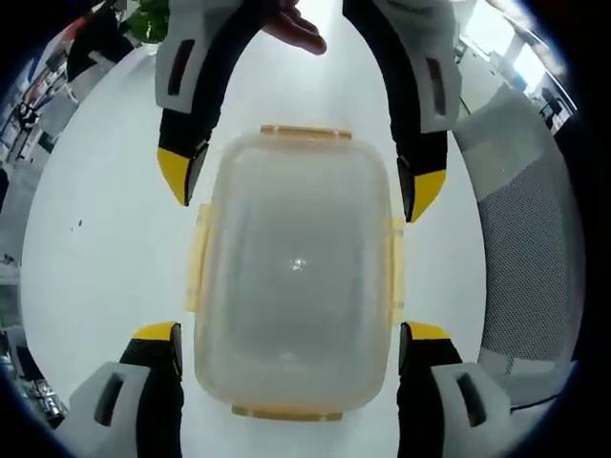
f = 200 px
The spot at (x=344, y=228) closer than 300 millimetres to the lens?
yes
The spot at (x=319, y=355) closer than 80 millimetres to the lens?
no
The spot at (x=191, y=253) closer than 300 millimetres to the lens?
yes
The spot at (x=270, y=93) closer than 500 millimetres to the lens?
yes
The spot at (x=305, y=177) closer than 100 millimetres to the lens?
no
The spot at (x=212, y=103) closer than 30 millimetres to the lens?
no
